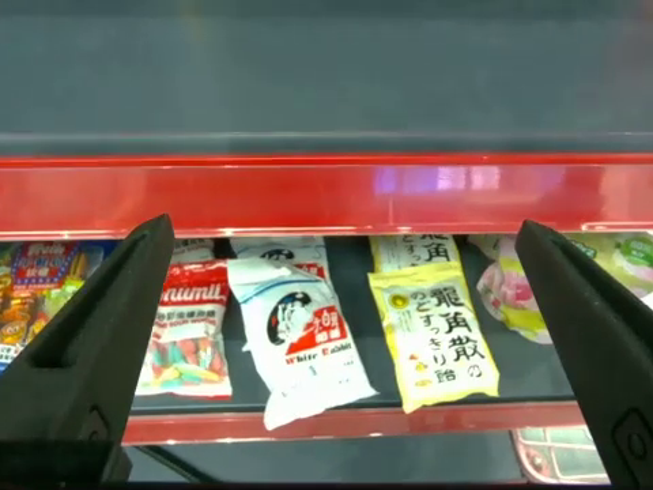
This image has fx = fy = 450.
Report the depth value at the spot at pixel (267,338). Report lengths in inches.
The camera is 21.2 inches from the spot at pixel (267,338).
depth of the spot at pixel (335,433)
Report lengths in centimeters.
Roughly 53.9 centimeters from the viewpoint.
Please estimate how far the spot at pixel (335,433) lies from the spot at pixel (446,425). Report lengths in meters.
roughly 0.138 meters
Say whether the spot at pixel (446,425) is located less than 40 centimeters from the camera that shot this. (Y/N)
N
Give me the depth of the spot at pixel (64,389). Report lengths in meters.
0.072 meters from the camera.
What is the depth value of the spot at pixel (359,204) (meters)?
Approximately 0.209 meters.
